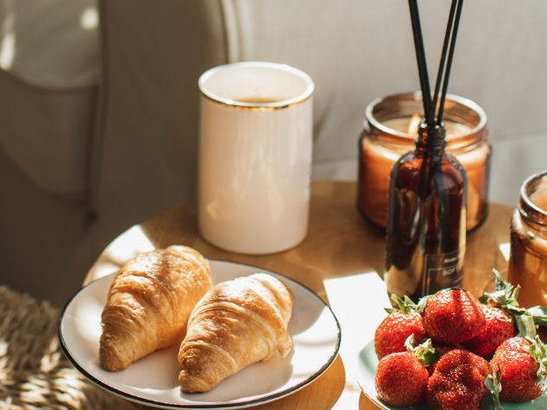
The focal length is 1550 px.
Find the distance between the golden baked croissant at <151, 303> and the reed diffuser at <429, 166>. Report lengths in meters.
Around 0.181 meters.
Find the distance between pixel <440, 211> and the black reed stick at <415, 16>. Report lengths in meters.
Around 0.123 meters.
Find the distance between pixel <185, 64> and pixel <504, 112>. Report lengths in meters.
Around 0.276 meters.
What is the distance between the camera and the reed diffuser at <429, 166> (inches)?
Around 35.7 inches.
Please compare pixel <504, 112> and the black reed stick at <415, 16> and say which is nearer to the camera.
The black reed stick at <415, 16>.
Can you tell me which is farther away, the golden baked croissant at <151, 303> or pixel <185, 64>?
Pixel <185, 64>.
